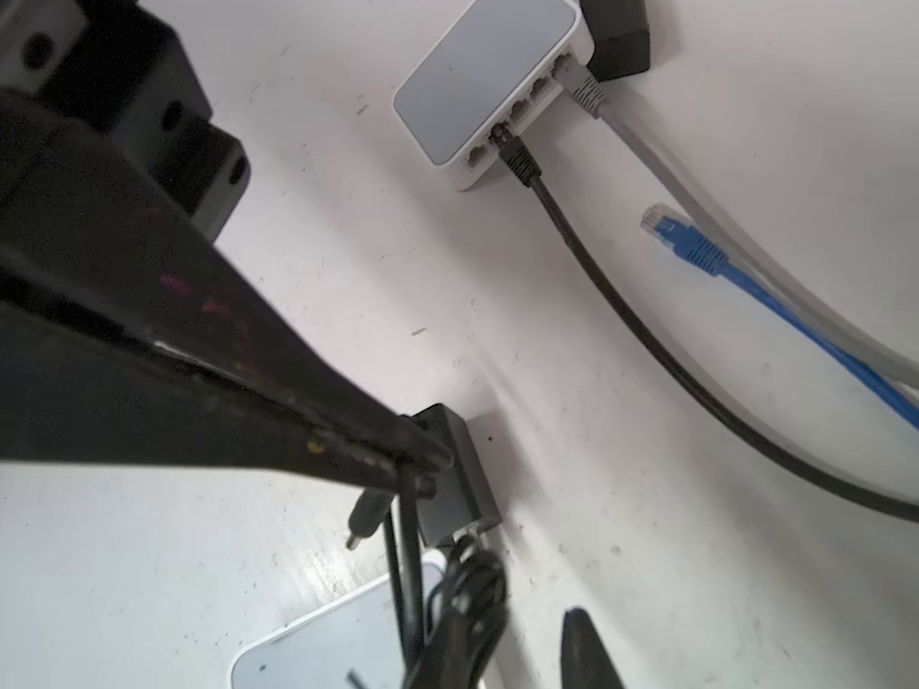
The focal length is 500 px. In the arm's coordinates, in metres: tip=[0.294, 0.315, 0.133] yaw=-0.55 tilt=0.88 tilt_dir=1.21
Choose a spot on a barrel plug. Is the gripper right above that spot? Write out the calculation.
Barrel plug: at (361, 521)
Spot straight below the gripper: (572, 597)
Error right in the image ≈ -0.046 m
Error up in the image ≈ 0.022 m
Image right, in the arm's axes = (cos(yaw), sin(yaw)) = (cos(-0.55), sin(-0.55)) = (0.853, -0.523)
Image up, in the arm's axes = (-sin(yaw), cos(yaw)) = (0.523, 0.853)
Move = error right · image right + error up · image up = -0.046 · (0.853, -0.523) + 0.022 · (0.523, 0.853) = (-0.028, 0.043) m
Goal = tip + move = (0.294, 0.315) + (-0.028, 0.043) = (0.266, 0.358) m
Length of the move = √((-0.028)² + 0.043²) = 0.051 m
Lined up (within 0.02 m)? 0.051 ≥ 0.02, so no
